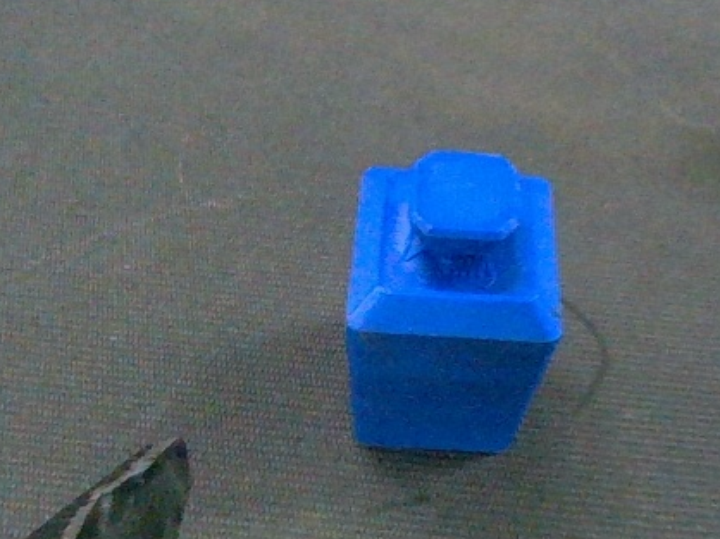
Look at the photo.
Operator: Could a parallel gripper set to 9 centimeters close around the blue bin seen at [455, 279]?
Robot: yes
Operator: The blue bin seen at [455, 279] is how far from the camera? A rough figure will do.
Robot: About 0.14 meters.
